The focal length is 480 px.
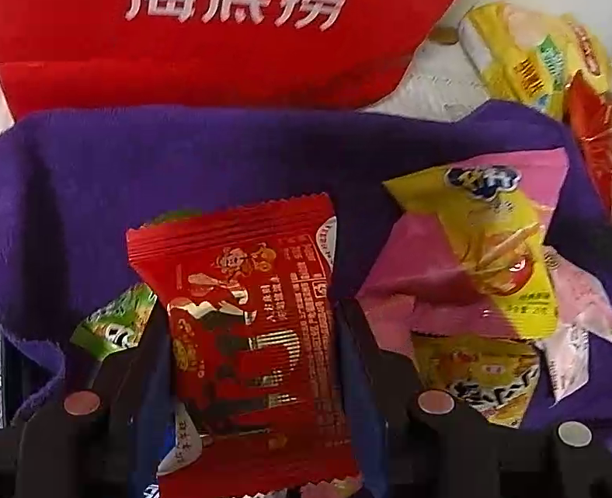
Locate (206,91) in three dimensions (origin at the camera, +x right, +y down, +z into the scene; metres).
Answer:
(-0.049, -0.078, 0.224)

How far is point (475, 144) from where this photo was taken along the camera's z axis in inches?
10.52

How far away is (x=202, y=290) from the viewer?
0.353ft

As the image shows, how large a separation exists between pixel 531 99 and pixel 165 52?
9.92 inches

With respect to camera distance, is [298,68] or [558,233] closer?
[298,68]

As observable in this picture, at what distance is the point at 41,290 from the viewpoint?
6.71 inches

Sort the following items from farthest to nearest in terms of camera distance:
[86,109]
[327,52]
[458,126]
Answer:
[458,126]
[327,52]
[86,109]

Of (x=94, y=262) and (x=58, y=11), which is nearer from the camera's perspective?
(x=58, y=11)

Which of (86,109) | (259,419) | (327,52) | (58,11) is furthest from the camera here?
(327,52)

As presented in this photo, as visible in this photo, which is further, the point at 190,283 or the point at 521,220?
the point at 521,220

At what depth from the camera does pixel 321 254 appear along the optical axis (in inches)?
4.61

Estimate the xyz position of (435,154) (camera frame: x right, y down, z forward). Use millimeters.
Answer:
(74, -51, 260)

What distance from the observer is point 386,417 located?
0.079m

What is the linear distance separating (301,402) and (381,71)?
195 mm

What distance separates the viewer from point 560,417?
24.2 centimetres

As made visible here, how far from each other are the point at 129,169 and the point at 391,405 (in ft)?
0.548

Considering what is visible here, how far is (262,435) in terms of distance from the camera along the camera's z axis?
10.6 cm

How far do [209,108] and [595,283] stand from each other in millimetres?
231

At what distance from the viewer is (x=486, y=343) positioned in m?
0.204

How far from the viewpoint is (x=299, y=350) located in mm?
108

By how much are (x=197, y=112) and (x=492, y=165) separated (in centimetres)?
14.8

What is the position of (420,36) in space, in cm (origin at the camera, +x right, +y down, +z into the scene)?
(6.2, -10.8, 22.6)

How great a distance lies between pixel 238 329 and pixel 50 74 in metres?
0.164
